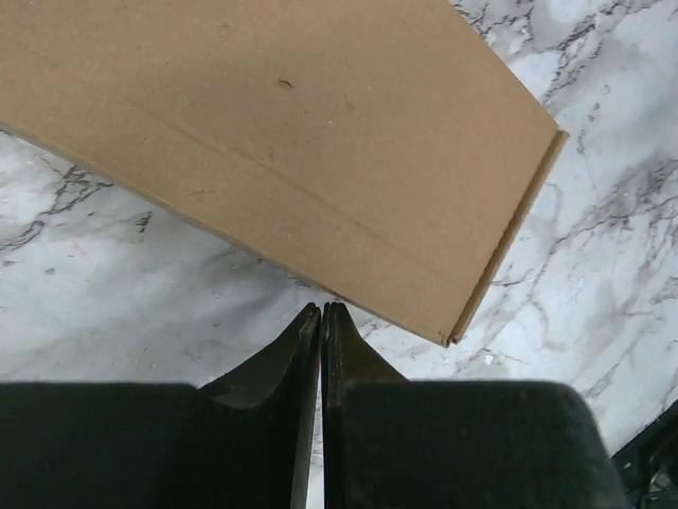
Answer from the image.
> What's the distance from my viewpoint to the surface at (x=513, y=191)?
14.7 cm
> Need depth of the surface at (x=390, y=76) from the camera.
11.8 cm
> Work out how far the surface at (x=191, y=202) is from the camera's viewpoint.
10.3 cm
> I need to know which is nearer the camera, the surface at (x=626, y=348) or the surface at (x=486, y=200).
the surface at (x=486, y=200)
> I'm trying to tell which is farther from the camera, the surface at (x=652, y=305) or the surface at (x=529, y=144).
the surface at (x=652, y=305)
